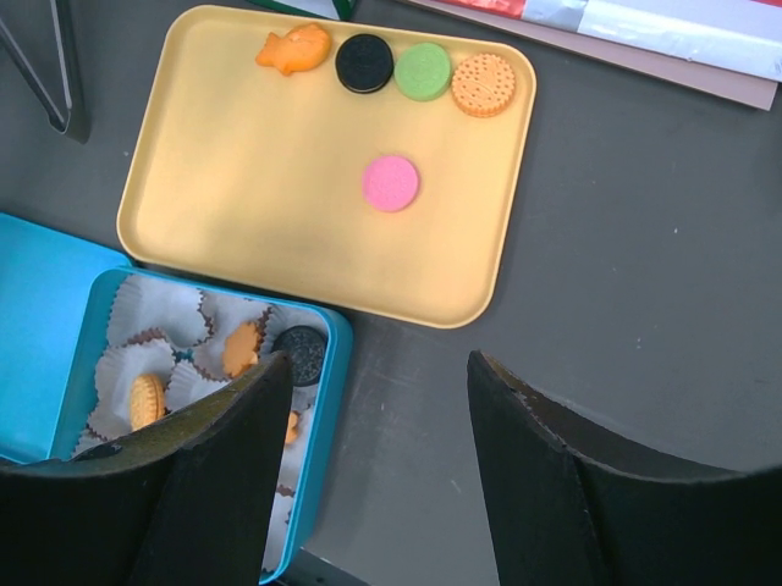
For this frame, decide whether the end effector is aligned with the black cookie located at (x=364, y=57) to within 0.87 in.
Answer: no
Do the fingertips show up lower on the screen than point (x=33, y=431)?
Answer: no
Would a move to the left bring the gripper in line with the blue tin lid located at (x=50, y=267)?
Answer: yes
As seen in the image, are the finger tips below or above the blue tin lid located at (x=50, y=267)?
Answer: below
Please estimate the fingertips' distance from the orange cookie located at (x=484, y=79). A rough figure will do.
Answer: 12 in
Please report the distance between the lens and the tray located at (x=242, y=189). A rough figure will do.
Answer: 15 in
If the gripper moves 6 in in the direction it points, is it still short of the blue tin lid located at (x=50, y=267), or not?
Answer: yes
